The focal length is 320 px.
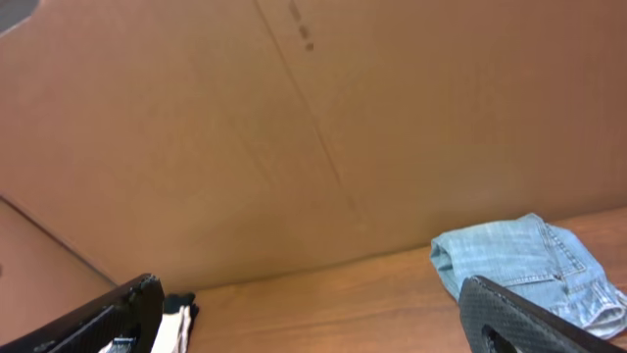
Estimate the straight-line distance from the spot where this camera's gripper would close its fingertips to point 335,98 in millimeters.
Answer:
492

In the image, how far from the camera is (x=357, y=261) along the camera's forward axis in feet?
2.64

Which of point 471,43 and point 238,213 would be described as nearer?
point 471,43

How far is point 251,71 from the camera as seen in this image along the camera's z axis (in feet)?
1.77

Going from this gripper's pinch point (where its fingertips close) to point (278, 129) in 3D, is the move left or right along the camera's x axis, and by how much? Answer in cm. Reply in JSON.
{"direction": "left", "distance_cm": 6.0}

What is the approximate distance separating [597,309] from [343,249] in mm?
468

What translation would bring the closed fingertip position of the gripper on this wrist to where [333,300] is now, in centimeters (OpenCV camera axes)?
(5.3, 25.2, 63.0)

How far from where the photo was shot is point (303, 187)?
26.80 inches

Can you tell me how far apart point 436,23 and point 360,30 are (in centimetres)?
11.3

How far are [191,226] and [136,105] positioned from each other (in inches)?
12.85

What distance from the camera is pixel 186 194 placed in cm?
72.8

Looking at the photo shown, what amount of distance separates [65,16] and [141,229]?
1.672ft

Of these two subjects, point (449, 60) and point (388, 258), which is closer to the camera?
point (449, 60)

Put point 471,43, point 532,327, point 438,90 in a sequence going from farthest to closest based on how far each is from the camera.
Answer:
point 438,90 > point 471,43 > point 532,327

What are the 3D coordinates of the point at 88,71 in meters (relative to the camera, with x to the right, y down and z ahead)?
(-0.399, -0.187, 0.566)

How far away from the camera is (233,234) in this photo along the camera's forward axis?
793 mm

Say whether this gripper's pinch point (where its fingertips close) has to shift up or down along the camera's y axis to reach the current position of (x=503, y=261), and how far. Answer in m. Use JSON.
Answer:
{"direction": "down", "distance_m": 0.121}

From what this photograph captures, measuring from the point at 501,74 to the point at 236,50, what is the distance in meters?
0.43

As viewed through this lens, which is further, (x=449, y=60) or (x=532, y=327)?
(x=449, y=60)

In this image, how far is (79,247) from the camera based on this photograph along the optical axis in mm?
904

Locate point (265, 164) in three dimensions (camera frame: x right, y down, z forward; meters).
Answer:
(-0.093, -0.022, 0.653)

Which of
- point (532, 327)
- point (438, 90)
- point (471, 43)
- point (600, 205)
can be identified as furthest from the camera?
point (600, 205)

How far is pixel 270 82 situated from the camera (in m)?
0.55

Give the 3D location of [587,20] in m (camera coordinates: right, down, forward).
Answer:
(0.396, -0.222, 0.451)

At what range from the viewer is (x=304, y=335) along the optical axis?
0.68m

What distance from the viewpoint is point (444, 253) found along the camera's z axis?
25.60 inches

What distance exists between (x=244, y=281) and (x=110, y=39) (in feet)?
2.21
